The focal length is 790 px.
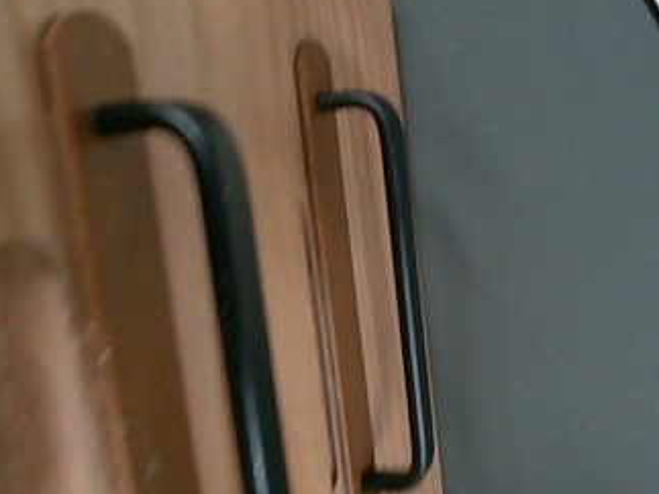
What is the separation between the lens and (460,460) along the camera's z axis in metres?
0.462

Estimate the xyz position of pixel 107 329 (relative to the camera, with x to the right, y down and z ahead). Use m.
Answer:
(-0.051, 0.019, 0.179)

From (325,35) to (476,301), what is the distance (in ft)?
0.603

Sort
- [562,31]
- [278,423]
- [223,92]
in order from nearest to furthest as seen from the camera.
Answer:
[278,423], [223,92], [562,31]

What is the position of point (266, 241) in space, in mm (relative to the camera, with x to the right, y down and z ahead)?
(-21, -2, 256)

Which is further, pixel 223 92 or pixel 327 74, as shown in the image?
pixel 327 74

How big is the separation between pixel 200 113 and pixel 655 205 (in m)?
0.289

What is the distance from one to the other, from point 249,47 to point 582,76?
20.6 centimetres

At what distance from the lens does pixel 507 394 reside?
44.3cm

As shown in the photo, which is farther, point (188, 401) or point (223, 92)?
point (223, 92)

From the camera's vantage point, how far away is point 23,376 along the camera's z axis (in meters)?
0.156

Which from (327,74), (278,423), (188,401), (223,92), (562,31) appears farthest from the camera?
(562,31)

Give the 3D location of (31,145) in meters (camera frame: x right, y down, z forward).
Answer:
(-0.062, -0.021, 0.163)

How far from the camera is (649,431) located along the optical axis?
1.364ft

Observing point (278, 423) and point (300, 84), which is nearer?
point (278, 423)

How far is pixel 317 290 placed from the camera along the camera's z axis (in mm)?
292

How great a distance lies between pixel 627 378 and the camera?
415 millimetres

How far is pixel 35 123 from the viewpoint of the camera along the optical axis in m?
0.164

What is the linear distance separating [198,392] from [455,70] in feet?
0.881

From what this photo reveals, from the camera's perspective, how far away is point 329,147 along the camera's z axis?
1.026 ft

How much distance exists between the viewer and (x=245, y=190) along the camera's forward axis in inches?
7.22

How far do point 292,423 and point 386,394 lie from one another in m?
0.093

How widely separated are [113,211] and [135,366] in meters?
0.037
